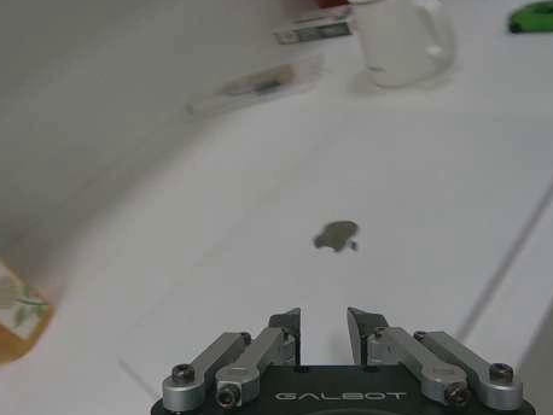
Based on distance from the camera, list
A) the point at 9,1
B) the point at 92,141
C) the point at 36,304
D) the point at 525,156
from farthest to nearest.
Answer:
the point at 92,141 → the point at 9,1 → the point at 36,304 → the point at 525,156

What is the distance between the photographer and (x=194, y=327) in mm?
338

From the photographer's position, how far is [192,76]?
73.7cm

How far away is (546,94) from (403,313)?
244 mm

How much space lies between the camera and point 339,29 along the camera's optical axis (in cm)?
70.4

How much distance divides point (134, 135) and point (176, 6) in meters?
0.20

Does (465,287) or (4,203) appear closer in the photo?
(465,287)

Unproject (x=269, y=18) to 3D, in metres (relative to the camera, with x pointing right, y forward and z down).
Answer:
(-0.012, 0.808, -0.318)

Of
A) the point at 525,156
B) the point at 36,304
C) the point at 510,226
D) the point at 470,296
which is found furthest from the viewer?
the point at 36,304

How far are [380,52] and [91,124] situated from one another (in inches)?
15.71

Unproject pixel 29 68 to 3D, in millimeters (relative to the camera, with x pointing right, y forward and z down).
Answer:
(-302, 599, -171)

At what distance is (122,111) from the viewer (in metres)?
0.68

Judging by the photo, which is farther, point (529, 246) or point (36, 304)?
point (36, 304)

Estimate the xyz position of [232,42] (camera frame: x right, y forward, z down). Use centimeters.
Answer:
(-7.1, 77.0, -26.3)

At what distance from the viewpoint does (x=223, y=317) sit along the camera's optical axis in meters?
0.33

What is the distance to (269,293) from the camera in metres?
0.33

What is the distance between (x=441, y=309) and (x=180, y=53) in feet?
1.92

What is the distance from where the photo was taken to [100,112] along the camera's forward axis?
661mm

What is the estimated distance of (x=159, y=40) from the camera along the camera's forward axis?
694 mm

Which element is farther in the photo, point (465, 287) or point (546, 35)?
point (546, 35)

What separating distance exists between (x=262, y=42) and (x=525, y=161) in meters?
0.56

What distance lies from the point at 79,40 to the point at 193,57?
0.17 m

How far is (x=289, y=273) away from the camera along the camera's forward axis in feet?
1.11
